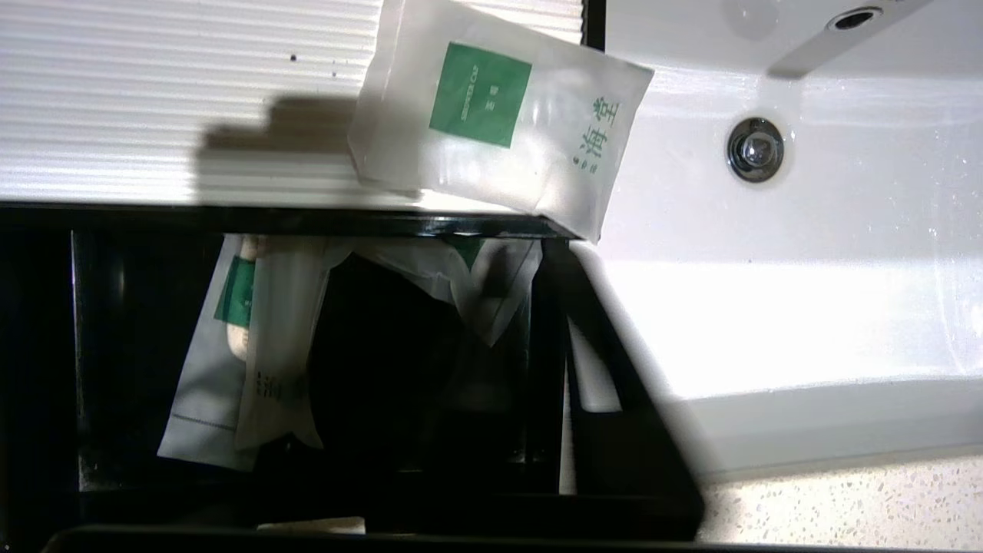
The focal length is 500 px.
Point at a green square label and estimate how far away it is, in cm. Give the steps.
Pixel: (482, 83)
Edge pixels: (468, 137), (490, 52)
Apparent size = √((490 - 468)² + (137 - 52)²) = 88 px
Real size ≈ 3.2 cm
Depth = focal length × real size / apparent size = 500 × 3.2 / 88 = 18.2 cm
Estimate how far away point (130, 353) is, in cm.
22.0
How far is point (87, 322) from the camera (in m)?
0.216
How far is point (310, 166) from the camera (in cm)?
17.6
